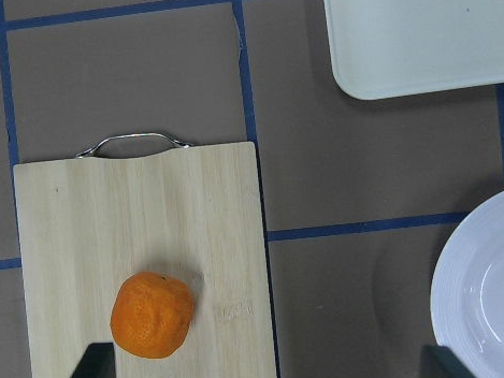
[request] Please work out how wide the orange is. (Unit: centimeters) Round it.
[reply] Maybe 7 cm.
